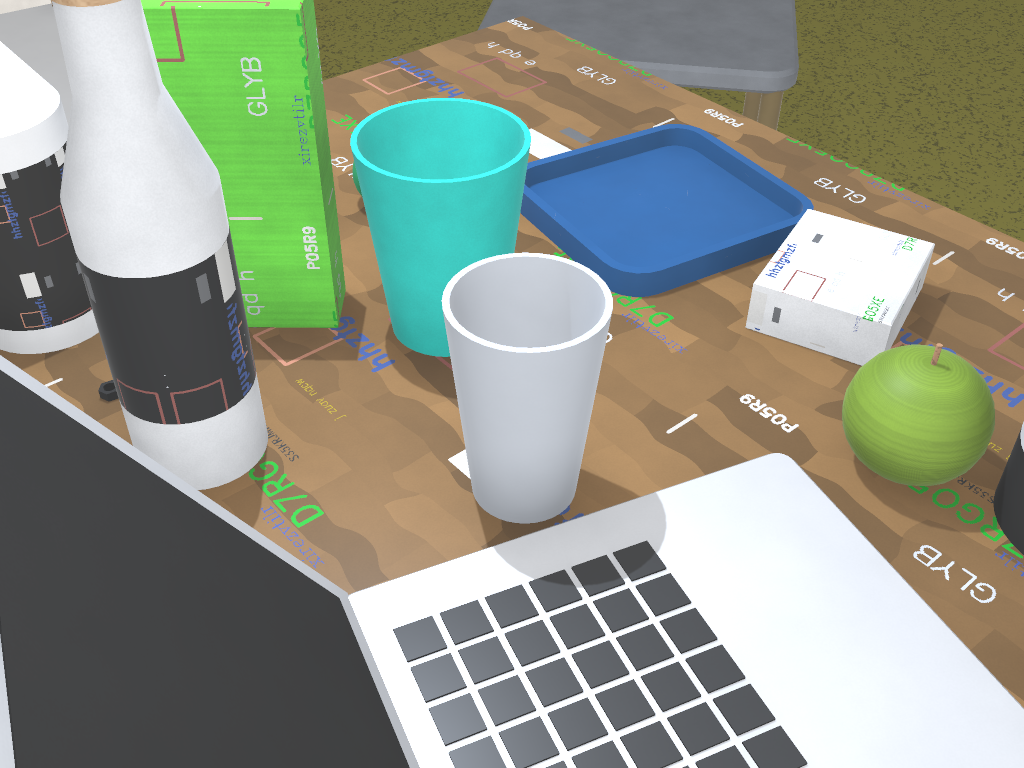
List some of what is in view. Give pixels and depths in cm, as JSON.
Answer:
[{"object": "box", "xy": [261, 145], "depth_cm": 51.4}, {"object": "tray", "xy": [659, 208], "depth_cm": 67.5}]

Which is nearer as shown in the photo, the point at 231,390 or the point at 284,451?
the point at 231,390

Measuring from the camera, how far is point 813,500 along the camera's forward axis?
1.548ft

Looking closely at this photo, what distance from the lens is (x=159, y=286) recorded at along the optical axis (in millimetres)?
421

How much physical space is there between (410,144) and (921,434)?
0.283m

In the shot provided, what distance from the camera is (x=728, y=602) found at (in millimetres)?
429

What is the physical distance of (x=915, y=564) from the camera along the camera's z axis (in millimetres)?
460

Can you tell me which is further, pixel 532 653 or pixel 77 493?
pixel 532 653

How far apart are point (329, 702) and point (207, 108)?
0.289m

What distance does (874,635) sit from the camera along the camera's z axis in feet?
1.369

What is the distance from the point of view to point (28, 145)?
50.3cm

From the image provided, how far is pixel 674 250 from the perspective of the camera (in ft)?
2.095

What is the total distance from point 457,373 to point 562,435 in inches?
1.94

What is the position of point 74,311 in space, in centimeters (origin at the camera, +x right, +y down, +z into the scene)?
(-22.5, -3.7, 56.1)

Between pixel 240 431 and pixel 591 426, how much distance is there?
0.537ft

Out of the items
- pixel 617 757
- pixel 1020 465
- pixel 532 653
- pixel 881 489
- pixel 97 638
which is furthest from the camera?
pixel 881 489

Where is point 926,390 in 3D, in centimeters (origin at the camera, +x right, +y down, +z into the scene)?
(17.4, 0.3, 46.0)

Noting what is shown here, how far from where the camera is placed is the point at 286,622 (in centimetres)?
35.7
